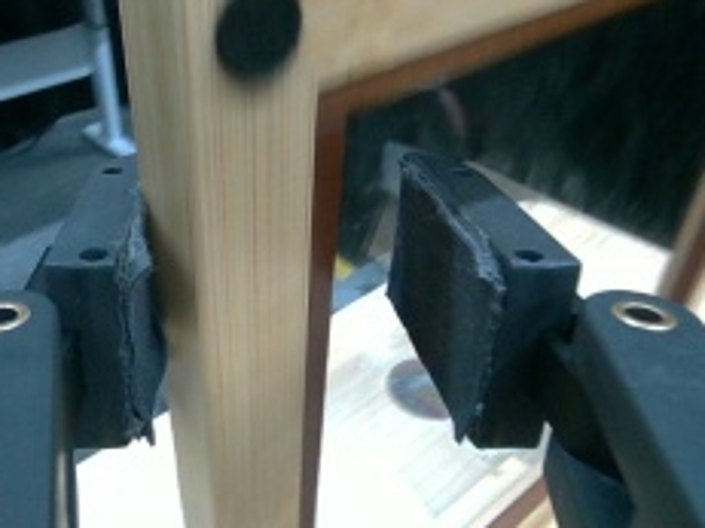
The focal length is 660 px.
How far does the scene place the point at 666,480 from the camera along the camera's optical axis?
0.195ft

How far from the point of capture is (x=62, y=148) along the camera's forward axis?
1.986 meters

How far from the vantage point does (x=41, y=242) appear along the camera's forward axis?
5.242ft

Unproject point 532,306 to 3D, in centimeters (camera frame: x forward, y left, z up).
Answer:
(8.3, -2.0, -0.5)

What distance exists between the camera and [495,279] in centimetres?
8.2

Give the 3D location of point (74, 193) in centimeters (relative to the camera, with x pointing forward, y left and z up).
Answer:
(179.1, 79.3, 19.9)

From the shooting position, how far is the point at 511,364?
0.283 feet

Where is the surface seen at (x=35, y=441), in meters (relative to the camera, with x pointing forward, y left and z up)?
(0.054, 0.027, -0.015)

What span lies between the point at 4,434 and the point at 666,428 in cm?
5.7

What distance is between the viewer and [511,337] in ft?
0.276

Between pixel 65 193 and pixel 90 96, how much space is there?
1.832 ft

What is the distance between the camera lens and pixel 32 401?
5.8cm

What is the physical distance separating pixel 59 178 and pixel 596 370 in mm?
1999

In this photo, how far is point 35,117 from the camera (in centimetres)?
204.1

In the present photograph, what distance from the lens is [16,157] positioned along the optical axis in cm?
192.3

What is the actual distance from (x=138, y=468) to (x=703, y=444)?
0.343m
